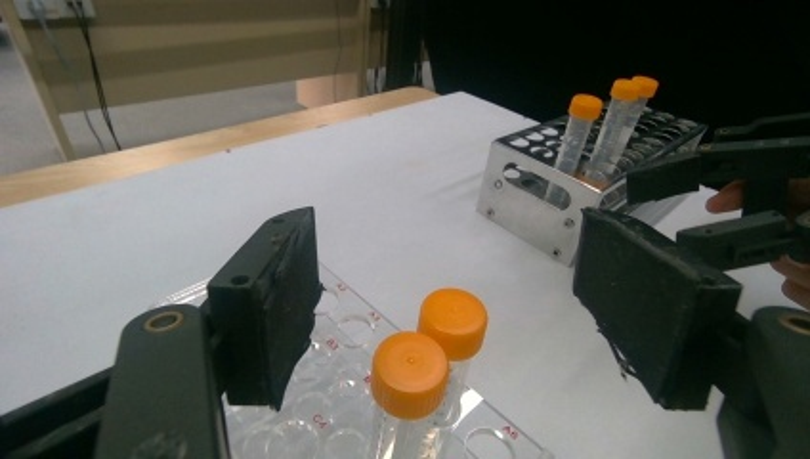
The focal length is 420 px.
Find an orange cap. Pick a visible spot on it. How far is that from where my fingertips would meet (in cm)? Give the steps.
Where the fingertips would meet: at (441, 236), depth ≈ 11.2 cm
Orange cap: at (409, 362), depth ≈ 10.9 cm
Forward = object depth - fingertip depth = 10.9 - 11.2 = -0.3 cm
Right of the fingertips ≈ -0.8 cm
Down from the fingertips ≈ 3.3 cm
Distance = √(forward² + right² + down²) = √((-0.3)² + (-0.8)² + 3.3²) = 3.4 cm
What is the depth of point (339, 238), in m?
0.345
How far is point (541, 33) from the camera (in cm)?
117.1
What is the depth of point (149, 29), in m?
1.313
